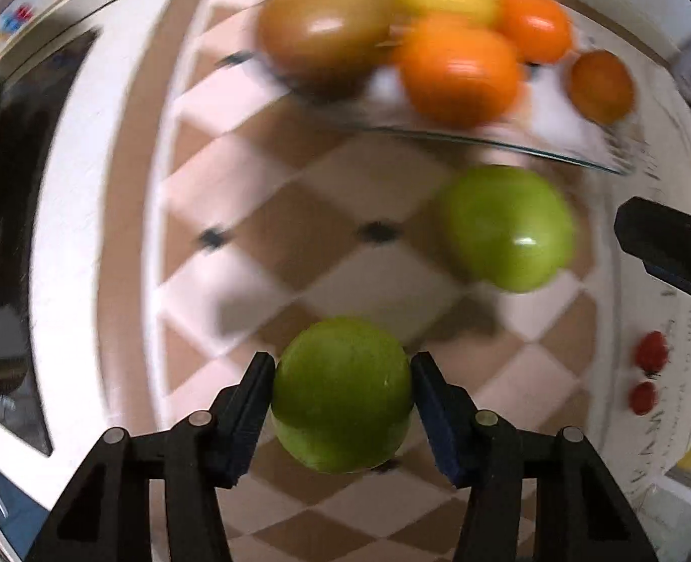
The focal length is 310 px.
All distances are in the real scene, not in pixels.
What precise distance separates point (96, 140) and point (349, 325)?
0.214 meters

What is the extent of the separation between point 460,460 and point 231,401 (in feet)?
0.214

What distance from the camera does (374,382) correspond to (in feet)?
0.315

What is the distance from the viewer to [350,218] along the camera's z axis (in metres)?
0.148

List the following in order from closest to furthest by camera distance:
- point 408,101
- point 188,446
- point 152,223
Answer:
point 188,446 → point 408,101 → point 152,223

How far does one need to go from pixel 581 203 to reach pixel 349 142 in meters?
0.154

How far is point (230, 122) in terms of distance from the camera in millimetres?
150

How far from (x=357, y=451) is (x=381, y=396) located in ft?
0.070

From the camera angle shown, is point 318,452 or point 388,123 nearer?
point 318,452

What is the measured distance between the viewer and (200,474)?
53mm

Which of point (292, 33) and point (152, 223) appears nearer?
point (292, 33)

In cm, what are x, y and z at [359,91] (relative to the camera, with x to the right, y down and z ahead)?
(0.8, -10.1, 14.3)

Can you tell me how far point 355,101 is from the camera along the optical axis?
0.485ft

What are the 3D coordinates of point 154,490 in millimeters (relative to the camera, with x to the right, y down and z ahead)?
(-122, 135, 135)

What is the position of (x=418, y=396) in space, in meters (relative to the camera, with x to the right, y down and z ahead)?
(0.026, 0.041, 0.102)

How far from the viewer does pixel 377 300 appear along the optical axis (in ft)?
0.481

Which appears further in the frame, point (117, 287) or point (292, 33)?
point (117, 287)

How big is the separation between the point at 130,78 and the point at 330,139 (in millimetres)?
170

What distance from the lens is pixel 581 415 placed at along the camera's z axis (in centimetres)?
14.6

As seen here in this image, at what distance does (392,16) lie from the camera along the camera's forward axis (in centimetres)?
9.8

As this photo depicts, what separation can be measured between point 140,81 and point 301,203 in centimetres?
16.3

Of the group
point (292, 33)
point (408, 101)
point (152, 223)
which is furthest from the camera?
point (152, 223)

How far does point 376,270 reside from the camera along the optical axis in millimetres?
147
